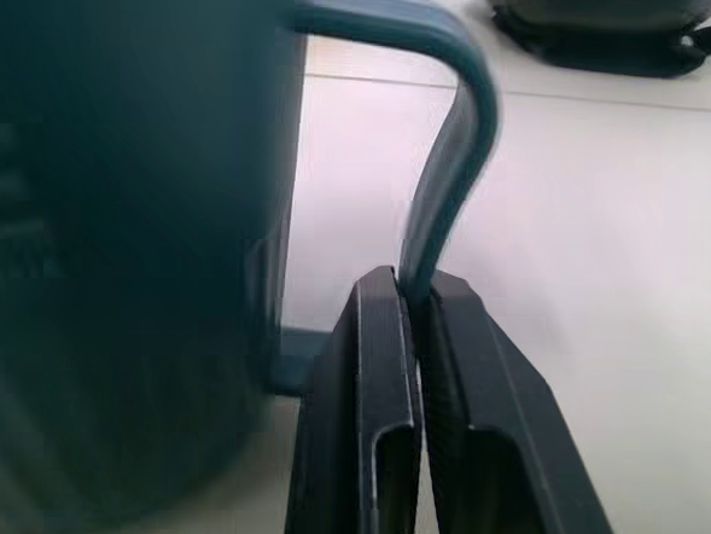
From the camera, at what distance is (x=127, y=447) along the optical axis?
7.4cm

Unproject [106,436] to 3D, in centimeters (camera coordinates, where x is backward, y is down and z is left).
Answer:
(-7.1, 2.6, 3.8)

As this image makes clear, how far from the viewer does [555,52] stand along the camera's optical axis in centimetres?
29.9

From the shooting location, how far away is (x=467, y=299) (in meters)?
0.07

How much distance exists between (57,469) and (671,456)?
0.409ft

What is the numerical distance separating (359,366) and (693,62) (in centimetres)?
34.4

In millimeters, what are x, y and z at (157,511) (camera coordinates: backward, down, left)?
(-89, 46, 37)

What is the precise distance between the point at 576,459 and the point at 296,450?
34 mm

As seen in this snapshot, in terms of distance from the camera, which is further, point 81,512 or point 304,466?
point 81,512

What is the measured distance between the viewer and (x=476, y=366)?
0.209 ft

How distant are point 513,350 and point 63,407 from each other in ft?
0.21

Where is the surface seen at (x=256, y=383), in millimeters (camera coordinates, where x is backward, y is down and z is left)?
(-88, 22, 18)

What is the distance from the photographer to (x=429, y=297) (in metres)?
0.08

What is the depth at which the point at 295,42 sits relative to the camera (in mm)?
63

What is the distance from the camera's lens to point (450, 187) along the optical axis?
2.81 inches

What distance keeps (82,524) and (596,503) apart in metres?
0.08

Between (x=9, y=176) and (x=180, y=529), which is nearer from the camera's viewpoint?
(x=9, y=176)

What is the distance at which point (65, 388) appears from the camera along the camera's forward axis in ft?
0.21

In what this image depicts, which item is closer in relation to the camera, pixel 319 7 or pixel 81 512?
pixel 319 7

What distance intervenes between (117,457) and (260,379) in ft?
0.09

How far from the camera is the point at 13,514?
7.9 centimetres
